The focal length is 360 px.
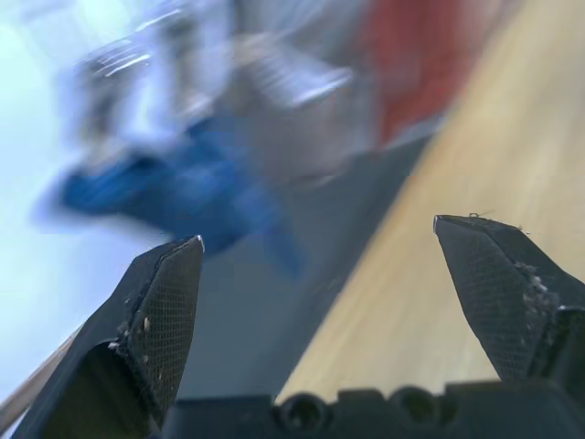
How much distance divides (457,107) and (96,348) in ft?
1.326

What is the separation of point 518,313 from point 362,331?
216 mm

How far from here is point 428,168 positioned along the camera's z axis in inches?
13.67

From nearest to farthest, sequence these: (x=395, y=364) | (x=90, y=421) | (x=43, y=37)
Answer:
(x=90, y=421) < (x=395, y=364) < (x=43, y=37)

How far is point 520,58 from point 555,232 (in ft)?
0.734

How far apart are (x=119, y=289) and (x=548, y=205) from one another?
1.115 ft

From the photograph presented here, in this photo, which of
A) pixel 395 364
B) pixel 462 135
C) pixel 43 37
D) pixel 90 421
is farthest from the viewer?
pixel 43 37

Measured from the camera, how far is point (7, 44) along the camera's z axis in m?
0.651

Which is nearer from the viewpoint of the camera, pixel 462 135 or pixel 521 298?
pixel 521 298

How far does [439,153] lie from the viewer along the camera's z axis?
355mm

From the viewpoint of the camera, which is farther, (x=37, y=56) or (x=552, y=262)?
(x=37, y=56)

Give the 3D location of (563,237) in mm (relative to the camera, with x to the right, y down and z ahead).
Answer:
(212, 15, 284)

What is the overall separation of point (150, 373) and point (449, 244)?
0.269ft

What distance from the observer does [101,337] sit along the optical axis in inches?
2.40

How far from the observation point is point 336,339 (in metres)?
0.274

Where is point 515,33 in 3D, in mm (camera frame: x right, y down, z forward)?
(259, -219, 423)

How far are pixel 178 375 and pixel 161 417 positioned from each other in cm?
1.1

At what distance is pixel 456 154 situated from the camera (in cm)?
35.0

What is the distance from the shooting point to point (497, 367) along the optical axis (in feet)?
0.253

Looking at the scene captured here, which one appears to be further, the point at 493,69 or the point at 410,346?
the point at 493,69

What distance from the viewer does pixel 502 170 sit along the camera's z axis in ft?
1.083

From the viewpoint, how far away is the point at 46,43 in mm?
690

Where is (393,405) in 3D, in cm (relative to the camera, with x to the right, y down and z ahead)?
(1.5, 2.9, 5.5)
